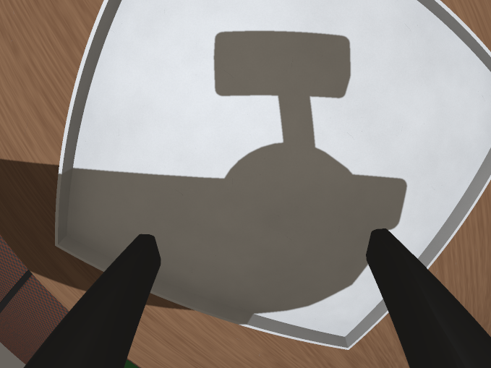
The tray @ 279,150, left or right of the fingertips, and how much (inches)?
0.4in right
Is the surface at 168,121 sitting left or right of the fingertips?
left
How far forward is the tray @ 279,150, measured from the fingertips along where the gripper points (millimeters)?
~72mm
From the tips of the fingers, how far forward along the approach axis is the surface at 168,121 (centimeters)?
~7.2cm
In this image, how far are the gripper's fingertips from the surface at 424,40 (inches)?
~6.3in
